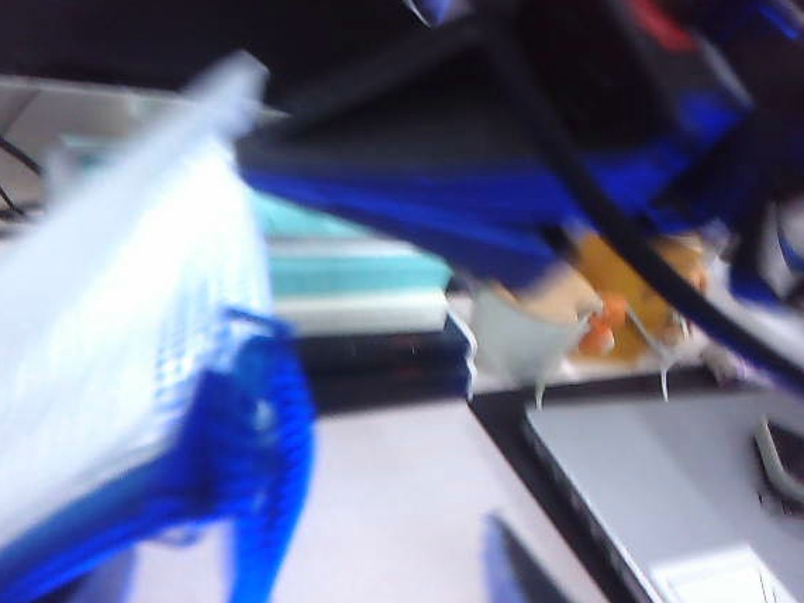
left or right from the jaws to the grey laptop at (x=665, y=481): Right.
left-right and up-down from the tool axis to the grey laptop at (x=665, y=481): Right 21.4 centimetres / down 25.7 centimetres.
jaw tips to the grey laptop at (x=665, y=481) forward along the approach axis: 25.8 centimetres.
